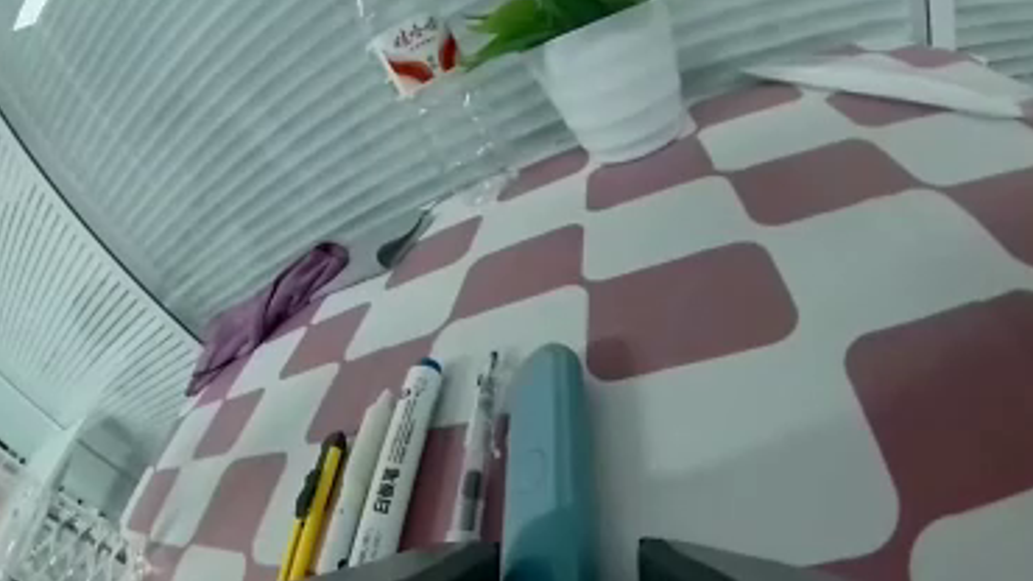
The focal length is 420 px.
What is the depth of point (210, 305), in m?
0.545
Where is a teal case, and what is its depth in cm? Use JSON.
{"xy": [540, 476], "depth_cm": 11.7}
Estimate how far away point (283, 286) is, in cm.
37.4
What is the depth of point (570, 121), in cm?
28.9
